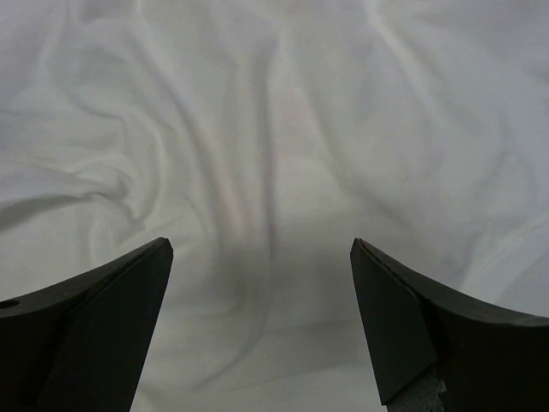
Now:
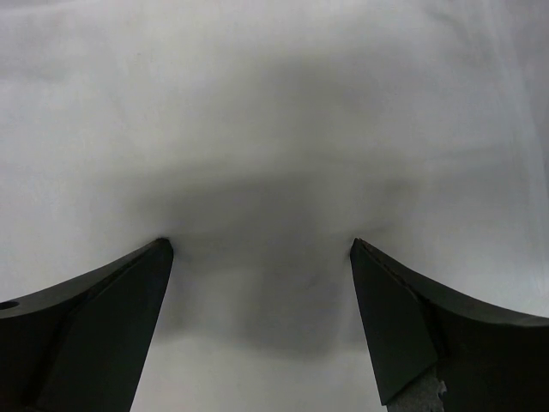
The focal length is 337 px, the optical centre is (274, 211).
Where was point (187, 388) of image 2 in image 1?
[117, 40]
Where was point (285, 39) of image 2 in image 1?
out of view
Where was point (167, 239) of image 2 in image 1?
on the gripper
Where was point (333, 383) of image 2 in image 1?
[236, 27]
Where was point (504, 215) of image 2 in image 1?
out of view
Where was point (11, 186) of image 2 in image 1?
out of view
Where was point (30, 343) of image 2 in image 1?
on the gripper
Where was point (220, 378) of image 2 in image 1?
[144, 28]
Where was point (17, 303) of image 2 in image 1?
on the gripper
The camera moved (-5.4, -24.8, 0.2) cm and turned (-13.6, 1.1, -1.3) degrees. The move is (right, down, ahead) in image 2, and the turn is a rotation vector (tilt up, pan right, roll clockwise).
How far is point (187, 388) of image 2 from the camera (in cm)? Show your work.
Same point in image 1: (117, 40)
Lens distortion: small
Without the rotation = (117, 40) rotated by (13.6, -1.1, 1.3) degrees = (86, -84)
Disparity in y = -84 - 388 = -472 px
Pixels from centre = -84 - 211 = -295 px
Depth = (focal length × move down - pixels from centre × move ahead) / disparity = (337 × (-24.8) - (-295) × 0.2) / (-472) = (-8357.6 - (-59)) / (-472) = -8298.6 / (-472) = 17.6 cm
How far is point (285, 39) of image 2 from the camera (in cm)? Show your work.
Same point in image 1: out of view, so can't triangulate
Depth by eye ≈ 11.5 cm
